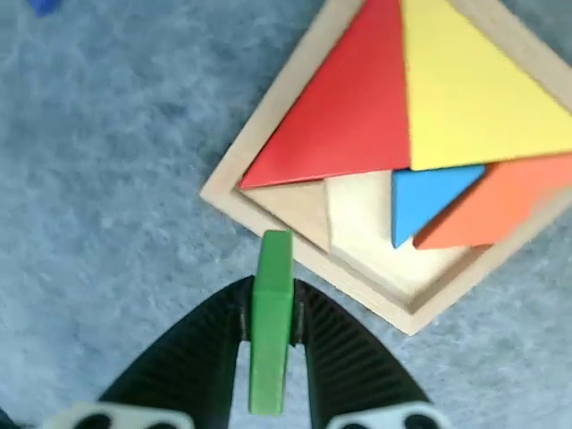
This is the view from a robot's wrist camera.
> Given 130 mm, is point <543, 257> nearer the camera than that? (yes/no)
no
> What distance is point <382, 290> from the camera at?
187 mm
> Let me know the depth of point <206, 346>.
93 mm
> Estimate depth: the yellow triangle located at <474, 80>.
141 mm
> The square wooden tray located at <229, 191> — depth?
166 mm
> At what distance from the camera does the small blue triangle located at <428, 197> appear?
161 mm
